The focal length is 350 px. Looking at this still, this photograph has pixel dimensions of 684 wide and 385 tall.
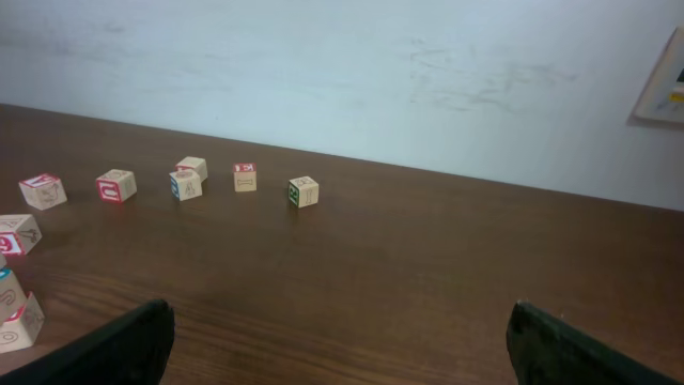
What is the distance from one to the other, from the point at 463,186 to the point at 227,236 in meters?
0.384

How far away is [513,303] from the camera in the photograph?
0.349 meters

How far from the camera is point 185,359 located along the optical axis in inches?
10.41

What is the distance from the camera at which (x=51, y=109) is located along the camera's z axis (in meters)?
0.722

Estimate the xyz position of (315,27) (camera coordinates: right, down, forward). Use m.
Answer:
(-0.037, -0.260, 0.549)

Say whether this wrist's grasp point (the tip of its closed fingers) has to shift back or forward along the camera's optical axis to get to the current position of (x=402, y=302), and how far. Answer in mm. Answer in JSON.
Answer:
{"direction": "forward", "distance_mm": 243}

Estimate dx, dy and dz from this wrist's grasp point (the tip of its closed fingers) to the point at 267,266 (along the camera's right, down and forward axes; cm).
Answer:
(-7.5, 4.5, 27.1)

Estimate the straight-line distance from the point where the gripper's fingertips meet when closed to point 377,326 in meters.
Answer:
0.233

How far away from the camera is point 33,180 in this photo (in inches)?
16.34

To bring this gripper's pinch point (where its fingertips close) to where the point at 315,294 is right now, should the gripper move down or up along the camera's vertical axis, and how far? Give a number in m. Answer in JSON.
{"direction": "down", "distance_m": 0.065}

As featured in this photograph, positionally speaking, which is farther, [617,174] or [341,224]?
[617,174]

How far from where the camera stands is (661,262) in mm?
437

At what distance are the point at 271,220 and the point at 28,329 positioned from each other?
0.244 m

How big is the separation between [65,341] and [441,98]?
551 mm

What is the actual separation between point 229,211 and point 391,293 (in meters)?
0.233

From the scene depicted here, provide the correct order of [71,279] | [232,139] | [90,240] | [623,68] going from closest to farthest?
[71,279] → [90,240] → [623,68] → [232,139]

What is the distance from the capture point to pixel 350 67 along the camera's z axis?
1.864 feet

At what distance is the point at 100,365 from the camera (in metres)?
0.067

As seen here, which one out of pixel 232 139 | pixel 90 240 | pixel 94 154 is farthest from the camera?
pixel 232 139

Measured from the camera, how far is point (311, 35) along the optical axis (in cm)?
55.6

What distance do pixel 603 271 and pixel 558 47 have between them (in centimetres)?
31.5

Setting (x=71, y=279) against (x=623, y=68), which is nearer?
(x=71, y=279)

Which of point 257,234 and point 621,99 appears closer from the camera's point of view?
point 257,234

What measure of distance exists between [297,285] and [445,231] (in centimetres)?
21.4

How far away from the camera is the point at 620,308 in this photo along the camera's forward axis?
0.356m

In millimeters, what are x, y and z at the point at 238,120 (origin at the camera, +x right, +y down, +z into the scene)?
(-188, -133, 651)

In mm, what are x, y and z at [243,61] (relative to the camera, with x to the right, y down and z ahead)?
(-166, -224, 598)
